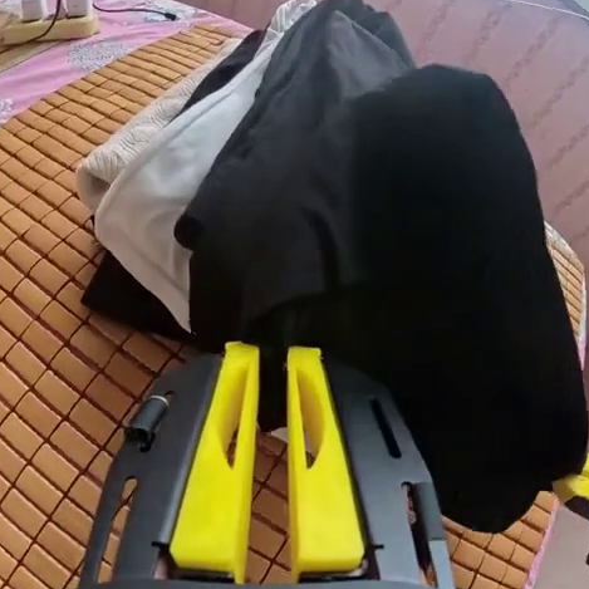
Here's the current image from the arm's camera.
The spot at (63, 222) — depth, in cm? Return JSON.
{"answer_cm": 32.0}

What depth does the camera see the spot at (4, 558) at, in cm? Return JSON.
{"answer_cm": 16.7}

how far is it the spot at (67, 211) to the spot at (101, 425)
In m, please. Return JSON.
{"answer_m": 0.229}

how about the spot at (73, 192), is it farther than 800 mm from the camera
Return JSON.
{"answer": false}

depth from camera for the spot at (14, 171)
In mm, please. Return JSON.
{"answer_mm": 334}

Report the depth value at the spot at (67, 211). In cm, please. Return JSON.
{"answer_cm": 32.7}

